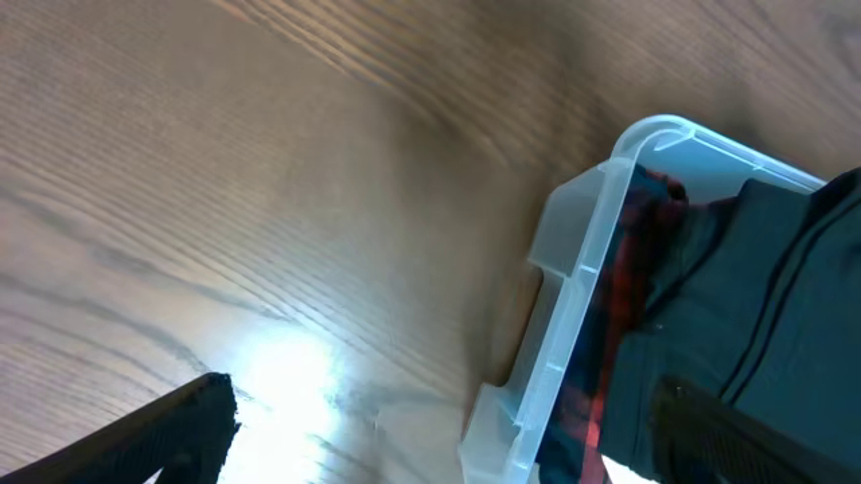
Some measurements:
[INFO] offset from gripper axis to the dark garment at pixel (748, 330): right: 15.5 centimetres and down: 5.9 centimetres
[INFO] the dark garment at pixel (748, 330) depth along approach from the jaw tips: 10.1 centimetres
